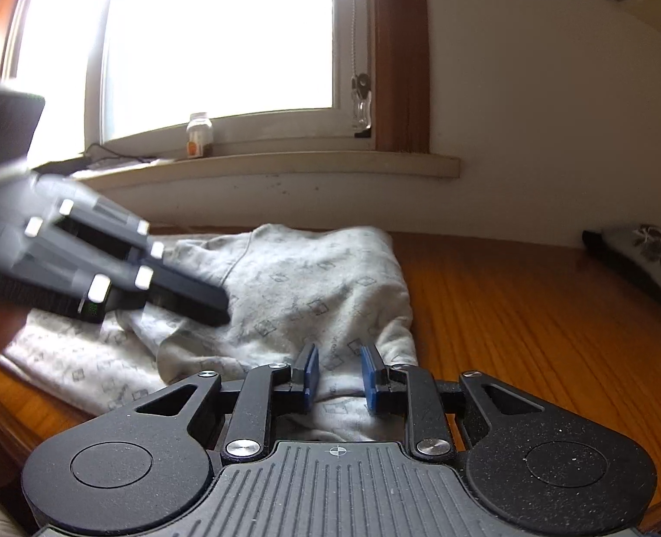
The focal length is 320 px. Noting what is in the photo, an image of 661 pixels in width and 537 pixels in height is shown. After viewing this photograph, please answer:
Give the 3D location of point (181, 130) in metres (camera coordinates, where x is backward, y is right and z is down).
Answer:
(-0.561, -0.302, -0.278)

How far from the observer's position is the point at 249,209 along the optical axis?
0.494 metres

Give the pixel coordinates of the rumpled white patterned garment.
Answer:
(289, 290)

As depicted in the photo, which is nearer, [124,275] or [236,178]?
[124,275]

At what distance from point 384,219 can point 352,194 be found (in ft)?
0.196

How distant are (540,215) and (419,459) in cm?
48.0

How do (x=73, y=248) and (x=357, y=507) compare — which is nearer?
(x=357, y=507)

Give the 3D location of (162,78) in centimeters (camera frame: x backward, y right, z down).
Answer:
(-55.9, -37.8, -42.5)

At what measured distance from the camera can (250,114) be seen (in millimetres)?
533

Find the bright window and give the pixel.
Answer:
[215,56]

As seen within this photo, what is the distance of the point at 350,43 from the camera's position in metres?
0.457

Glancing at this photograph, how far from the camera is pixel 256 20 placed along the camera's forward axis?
49.0 cm

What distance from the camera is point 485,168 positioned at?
40.5 cm

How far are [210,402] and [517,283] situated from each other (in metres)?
0.315

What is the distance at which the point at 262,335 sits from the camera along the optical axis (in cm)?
16.6

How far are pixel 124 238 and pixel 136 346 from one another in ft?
0.268

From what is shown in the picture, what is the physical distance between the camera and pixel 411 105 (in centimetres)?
38.4

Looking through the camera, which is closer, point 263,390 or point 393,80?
point 263,390

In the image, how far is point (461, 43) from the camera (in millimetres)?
341
